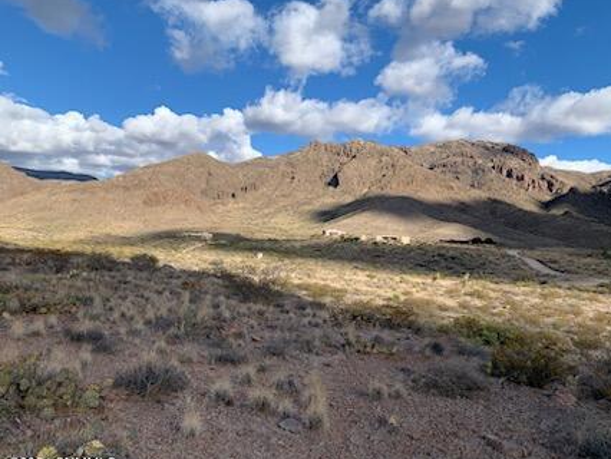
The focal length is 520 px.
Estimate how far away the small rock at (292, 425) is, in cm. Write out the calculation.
Endpoints: (278, 422), (303, 429)
Actual size: about 33.4 cm
Size in the image = sqrt((303 - 278)^2 + (429 - 422)^2) = 26 px
Distance = focal length * actual size / size in the image = 520 * 33.4 / 26 = 668.0 cm
